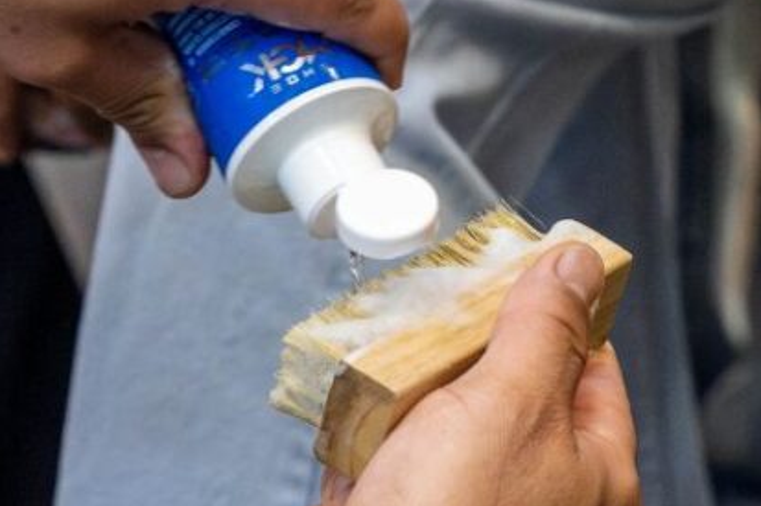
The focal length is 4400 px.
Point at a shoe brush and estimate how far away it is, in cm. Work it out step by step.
Location: (419, 330)
Edge pixels: (288, 413), (586, 227)
Apparent span = √((586 - 288)² + (413 - 227)²) = 351 px
Actual span ≈ 9.9 cm
Distance from the camera = focal length × actual span / apparent span = 4400 × 9.9 / 351 = 124.1 cm
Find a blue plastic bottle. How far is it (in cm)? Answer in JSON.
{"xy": [299, 124], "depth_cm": 126.4}
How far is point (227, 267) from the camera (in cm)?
143.8
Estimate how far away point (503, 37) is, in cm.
146.2
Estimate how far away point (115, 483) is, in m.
1.463
